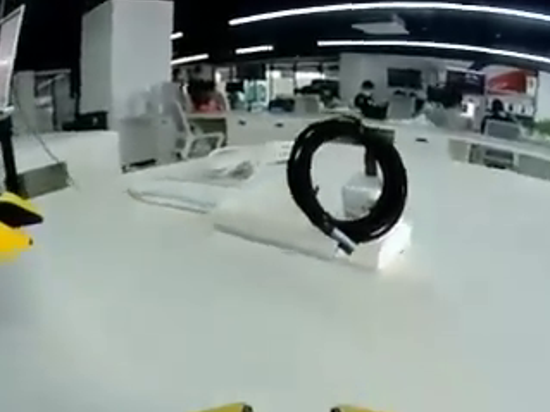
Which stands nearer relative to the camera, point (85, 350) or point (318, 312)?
point (85, 350)

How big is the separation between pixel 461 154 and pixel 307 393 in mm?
2663

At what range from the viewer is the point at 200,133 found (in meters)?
3.527

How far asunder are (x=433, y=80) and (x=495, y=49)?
1083mm

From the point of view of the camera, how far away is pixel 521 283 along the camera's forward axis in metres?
0.282

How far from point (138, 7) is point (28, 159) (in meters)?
3.550

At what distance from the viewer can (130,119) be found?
4.398 metres

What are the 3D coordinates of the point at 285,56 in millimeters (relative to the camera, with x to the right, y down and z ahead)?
(138, -2347, 5345)

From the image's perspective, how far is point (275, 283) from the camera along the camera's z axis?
28.5 centimetres

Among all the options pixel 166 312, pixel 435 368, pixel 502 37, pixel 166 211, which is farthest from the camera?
pixel 502 37

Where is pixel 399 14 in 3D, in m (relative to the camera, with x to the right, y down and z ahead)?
(1.787, -2.922, 4.696)

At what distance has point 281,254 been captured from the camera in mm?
344

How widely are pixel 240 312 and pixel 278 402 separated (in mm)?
89

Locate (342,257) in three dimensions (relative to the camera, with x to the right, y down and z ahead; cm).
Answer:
(6.3, 4.8, 33.6)

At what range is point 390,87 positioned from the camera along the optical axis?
5121 mm

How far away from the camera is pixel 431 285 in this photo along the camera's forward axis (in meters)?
0.283

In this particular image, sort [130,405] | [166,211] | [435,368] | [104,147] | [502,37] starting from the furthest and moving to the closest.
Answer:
[502,37], [104,147], [166,211], [435,368], [130,405]

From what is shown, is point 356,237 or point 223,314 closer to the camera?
point 223,314

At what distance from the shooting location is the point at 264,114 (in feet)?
10.745

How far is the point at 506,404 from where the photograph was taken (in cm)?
14.4

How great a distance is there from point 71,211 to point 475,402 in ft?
1.793

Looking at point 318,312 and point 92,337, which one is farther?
point 318,312

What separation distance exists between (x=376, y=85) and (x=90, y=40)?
168.04 inches
